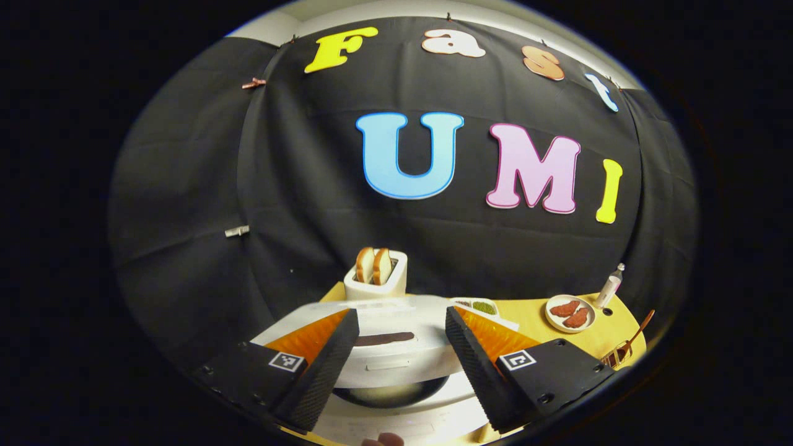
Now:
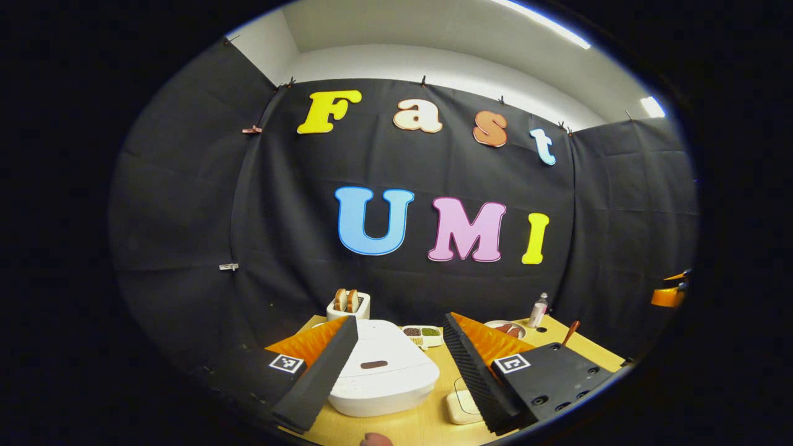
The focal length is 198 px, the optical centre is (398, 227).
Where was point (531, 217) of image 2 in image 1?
[606, 163]
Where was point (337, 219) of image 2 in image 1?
[362, 154]
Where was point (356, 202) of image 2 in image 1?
[385, 131]
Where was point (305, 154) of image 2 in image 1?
[317, 90]
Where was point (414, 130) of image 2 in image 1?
[450, 54]
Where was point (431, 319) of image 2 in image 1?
[486, 289]
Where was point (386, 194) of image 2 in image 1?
[426, 119]
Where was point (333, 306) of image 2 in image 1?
[354, 274]
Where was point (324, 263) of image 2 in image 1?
[349, 213]
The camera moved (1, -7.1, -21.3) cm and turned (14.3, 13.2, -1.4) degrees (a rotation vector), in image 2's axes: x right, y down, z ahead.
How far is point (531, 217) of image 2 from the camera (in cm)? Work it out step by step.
In image 1: (606, 163)
Lens distortion: too large to triangulate
Depth by eye ~ 80.8 cm
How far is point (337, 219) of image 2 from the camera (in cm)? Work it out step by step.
In image 1: (362, 154)
Lens distortion: too large to triangulate
Depth by eye ~ 79.5 cm
